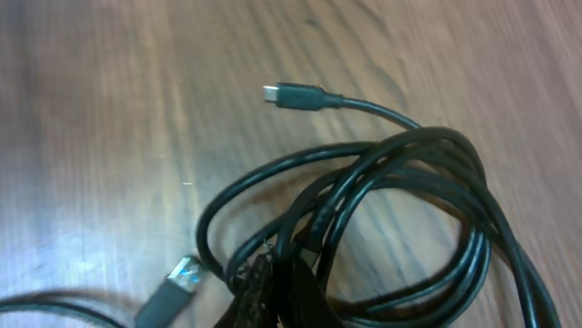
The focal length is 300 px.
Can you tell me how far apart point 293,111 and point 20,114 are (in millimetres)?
144

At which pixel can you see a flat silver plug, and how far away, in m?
(173, 287), 0.139 m

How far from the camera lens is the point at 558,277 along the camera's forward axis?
0.146 meters

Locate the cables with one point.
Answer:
[427,182]

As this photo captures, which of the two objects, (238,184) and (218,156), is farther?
(218,156)

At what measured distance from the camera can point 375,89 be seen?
0.527 feet

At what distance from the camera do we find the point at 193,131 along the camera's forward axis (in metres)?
0.154

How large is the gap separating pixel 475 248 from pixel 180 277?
143 millimetres

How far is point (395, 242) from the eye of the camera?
0.483 feet

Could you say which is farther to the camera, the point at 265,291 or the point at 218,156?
the point at 218,156

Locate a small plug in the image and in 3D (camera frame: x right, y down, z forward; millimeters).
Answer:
[296,96], at (4, -35, 157)

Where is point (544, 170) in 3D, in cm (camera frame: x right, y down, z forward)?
(13.6, 0.5, 15.5)

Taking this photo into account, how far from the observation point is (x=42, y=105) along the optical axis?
0.509 ft

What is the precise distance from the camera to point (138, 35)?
0.163 meters

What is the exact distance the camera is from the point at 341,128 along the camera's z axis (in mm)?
157

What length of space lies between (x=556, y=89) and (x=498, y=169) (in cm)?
5.9

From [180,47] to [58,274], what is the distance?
0.130 m

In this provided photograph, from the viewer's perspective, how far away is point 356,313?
5.54 inches

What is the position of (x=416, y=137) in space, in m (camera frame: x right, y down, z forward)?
(0.052, -0.010, 0.120)
